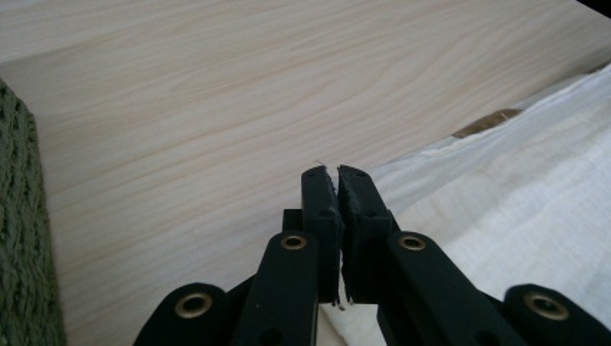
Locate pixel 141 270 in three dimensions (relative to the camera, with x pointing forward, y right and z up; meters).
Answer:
(0.157, -0.083, -0.049)

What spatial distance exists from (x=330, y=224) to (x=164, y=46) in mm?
238

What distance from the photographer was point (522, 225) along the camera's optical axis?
0.181 metres

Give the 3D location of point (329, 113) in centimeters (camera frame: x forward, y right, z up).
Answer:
(22.1, 1.7, 4.2)

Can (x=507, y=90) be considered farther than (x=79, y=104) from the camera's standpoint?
Yes

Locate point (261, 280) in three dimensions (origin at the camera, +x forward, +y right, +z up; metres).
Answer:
(0.061, -0.009, -0.021)

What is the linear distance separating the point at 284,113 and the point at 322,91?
0.036 meters

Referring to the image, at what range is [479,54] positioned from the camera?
269 millimetres

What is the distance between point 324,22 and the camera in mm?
282

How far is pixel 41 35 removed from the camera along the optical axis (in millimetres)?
250

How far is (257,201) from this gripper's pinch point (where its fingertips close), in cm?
7.8

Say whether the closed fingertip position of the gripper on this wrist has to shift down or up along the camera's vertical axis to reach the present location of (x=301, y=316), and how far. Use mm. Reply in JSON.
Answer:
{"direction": "down", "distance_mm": 17}

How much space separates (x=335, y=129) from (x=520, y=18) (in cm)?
24.4

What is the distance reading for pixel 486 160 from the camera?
0.673ft

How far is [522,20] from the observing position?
0.992 ft

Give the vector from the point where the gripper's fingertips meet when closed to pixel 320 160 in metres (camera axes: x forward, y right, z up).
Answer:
(0.085, 0.000, 0.015)

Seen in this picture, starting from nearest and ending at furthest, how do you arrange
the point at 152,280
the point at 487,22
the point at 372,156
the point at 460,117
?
1. the point at 152,280
2. the point at 372,156
3. the point at 460,117
4. the point at 487,22

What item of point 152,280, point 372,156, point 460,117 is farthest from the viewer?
point 460,117

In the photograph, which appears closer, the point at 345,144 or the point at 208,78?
the point at 345,144

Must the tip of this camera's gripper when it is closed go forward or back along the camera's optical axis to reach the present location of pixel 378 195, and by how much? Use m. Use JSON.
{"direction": "back", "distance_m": 0.025}

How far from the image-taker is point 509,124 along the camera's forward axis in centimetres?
21.8

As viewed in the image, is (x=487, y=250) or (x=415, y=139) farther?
(x=415, y=139)

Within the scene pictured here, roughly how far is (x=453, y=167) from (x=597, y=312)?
100 mm

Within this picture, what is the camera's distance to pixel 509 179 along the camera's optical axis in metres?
0.198

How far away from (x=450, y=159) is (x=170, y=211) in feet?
0.570

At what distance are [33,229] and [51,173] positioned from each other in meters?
0.049

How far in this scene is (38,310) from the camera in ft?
0.420
